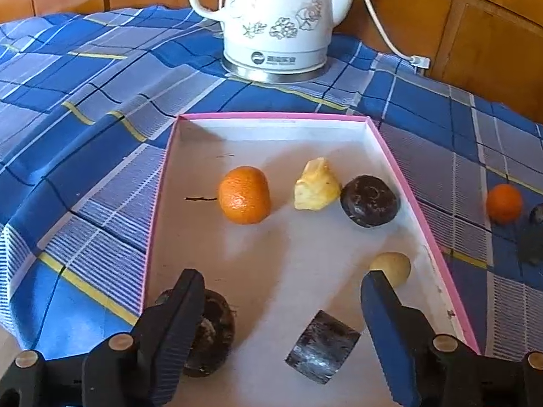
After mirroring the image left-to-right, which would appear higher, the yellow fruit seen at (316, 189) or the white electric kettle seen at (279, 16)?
the white electric kettle
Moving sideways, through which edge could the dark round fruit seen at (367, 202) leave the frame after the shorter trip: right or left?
right
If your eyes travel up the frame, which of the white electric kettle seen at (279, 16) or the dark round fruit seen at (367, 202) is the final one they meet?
the white electric kettle
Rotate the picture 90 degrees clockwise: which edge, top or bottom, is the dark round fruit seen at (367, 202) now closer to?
bottom
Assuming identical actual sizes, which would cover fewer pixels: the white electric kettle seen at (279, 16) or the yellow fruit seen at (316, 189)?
the white electric kettle
